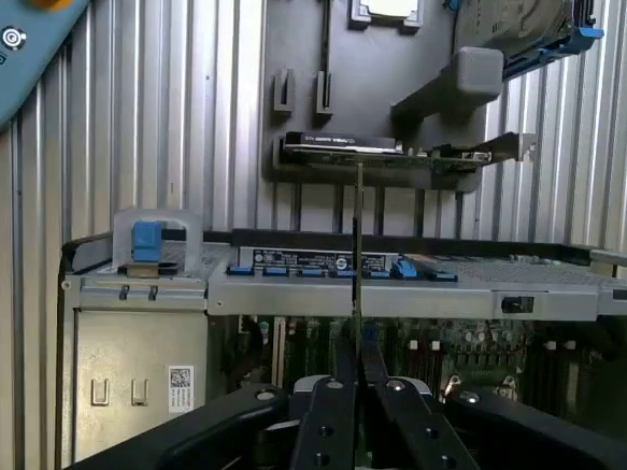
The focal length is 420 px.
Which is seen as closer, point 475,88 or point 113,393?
point 113,393

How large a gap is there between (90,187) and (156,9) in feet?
0.54

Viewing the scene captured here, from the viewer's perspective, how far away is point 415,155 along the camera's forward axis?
316mm

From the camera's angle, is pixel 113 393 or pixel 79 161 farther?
pixel 79 161

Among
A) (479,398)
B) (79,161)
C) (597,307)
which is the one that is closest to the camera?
(479,398)

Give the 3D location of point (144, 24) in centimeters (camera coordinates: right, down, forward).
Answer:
(-14.5, -18.2, 36.2)

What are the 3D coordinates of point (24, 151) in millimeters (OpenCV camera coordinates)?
(-245, -71, 358)

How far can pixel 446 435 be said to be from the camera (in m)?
0.08

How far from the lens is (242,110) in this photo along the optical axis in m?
0.38

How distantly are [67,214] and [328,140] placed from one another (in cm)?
23.7

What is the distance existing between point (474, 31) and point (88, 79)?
329 millimetres

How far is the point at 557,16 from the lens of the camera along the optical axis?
0.831 feet

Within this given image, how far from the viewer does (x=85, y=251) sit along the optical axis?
22.4 centimetres

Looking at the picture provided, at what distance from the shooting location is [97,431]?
22.1cm

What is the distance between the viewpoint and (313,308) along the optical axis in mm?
225

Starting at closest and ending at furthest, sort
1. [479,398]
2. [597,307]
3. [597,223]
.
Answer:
[479,398] → [597,307] → [597,223]

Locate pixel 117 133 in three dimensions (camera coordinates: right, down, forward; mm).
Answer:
(-170, -88, 366)

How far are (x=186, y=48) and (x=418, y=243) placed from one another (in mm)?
270

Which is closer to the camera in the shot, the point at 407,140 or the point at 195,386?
the point at 195,386

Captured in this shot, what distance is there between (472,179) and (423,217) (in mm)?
61

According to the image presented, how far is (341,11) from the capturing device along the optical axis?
14.67 inches

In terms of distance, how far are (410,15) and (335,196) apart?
0.569 ft

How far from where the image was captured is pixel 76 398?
0.717 feet
